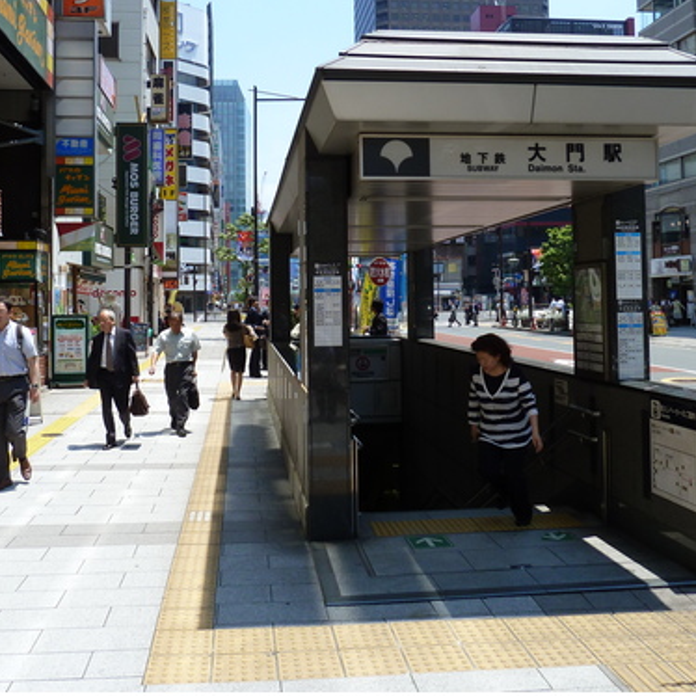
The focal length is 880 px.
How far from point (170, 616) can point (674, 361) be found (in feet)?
71.5

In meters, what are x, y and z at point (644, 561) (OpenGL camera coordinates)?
(1.95, -1.39, -5.94)

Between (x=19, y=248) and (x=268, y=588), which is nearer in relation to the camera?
(x=268, y=588)

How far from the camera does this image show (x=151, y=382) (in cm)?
2006

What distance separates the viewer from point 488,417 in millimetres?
6774

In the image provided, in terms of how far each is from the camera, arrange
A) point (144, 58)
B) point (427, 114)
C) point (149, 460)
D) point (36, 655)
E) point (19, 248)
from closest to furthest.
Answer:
point (36, 655), point (427, 114), point (149, 460), point (19, 248), point (144, 58)

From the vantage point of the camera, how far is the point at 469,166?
5867 mm

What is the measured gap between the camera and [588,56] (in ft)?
19.3

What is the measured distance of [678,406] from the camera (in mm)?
5694

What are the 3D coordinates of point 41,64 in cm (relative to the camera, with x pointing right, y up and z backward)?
(-598, 553, -1664)

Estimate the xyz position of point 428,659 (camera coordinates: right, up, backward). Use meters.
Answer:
(0.39, -1.49, -4.37)

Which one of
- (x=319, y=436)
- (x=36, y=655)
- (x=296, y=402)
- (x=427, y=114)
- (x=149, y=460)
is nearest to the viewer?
(x=36, y=655)

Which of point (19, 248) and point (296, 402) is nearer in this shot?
point (296, 402)

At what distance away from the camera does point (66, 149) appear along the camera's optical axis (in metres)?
18.2

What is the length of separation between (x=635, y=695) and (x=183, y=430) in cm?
867

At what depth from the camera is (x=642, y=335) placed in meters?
6.73

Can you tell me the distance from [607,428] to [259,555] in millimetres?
2761

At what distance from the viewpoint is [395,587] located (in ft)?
17.9

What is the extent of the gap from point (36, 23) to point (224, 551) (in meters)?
13.6

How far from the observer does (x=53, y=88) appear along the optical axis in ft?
59.0

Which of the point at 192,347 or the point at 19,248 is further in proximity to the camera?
the point at 19,248

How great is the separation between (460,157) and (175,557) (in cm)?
337

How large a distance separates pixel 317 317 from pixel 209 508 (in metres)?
2.22
